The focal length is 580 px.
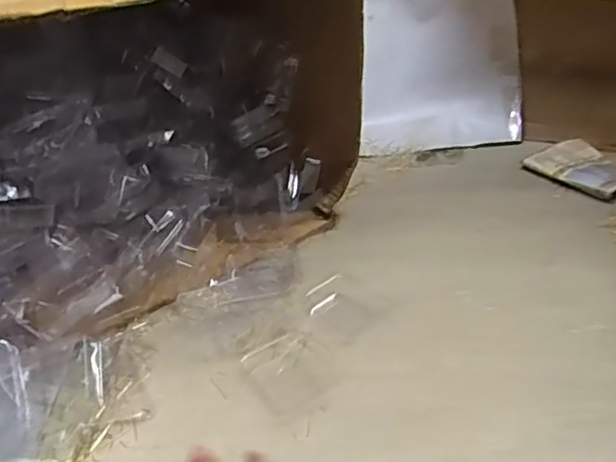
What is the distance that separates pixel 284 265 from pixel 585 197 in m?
0.461

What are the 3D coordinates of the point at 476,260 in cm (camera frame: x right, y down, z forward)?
(21.2, 3.7, 72.6)

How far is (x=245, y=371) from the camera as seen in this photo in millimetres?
579

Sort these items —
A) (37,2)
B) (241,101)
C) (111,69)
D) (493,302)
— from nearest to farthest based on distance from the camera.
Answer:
(37,2) < (493,302) < (111,69) < (241,101)

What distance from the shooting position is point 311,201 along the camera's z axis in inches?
31.48

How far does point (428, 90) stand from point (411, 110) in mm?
49

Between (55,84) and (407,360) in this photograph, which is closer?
(407,360)

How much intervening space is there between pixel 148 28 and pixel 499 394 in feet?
1.947

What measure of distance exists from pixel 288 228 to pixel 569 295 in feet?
1.168

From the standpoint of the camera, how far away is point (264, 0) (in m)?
0.757

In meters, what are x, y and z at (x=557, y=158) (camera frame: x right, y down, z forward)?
(0.383, -0.112, 0.880)

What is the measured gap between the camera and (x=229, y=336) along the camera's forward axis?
632mm

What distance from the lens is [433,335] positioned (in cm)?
61.4

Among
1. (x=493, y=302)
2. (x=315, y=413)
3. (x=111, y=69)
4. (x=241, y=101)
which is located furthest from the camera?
(x=241, y=101)

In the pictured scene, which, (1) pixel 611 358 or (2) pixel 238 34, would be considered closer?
(1) pixel 611 358

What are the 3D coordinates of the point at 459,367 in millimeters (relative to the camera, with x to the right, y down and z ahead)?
(152, 137, 580)

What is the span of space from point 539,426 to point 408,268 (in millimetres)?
250

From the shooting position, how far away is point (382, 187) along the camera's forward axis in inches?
35.13

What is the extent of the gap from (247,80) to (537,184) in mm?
459

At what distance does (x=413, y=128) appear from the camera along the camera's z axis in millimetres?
1012

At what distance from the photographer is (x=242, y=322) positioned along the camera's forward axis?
643 millimetres

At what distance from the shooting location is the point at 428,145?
979mm
